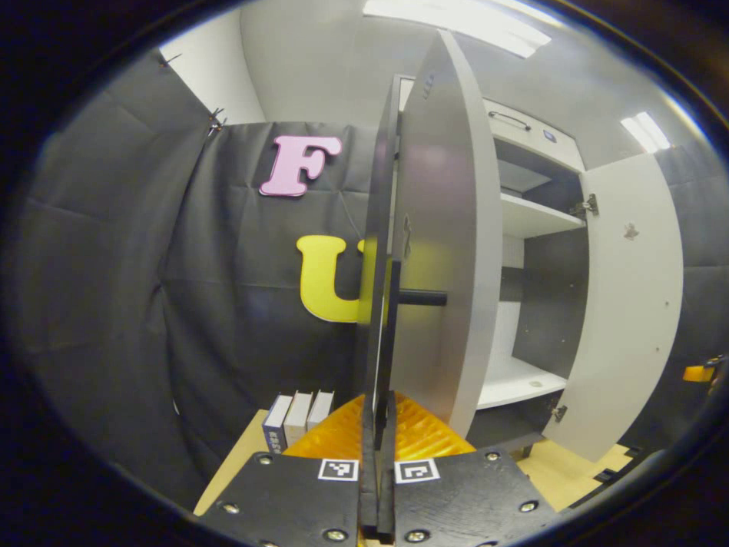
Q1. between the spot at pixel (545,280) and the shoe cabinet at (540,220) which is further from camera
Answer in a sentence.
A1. Of the spot at pixel (545,280) and the shoe cabinet at (540,220), the camera is farther from the spot at pixel (545,280).

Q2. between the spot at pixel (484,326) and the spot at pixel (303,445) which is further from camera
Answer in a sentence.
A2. Of the spot at pixel (484,326) and the spot at pixel (303,445), the camera is farther from the spot at pixel (484,326).

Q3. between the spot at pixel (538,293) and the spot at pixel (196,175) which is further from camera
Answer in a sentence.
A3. Of the spot at pixel (538,293) and the spot at pixel (196,175), the camera is farther from the spot at pixel (196,175).

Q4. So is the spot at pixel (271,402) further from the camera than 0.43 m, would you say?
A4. yes

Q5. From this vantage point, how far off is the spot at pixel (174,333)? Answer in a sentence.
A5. The spot at pixel (174,333) lies at roughly 0.666 m from the camera.

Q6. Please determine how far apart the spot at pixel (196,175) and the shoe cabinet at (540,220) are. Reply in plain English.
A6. Straight-line distance, the spot at pixel (196,175) to the shoe cabinet at (540,220): 1.180 m.

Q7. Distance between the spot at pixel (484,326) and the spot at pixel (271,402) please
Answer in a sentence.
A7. The spot at pixel (484,326) and the spot at pixel (271,402) sit about 0.870 m from each other.

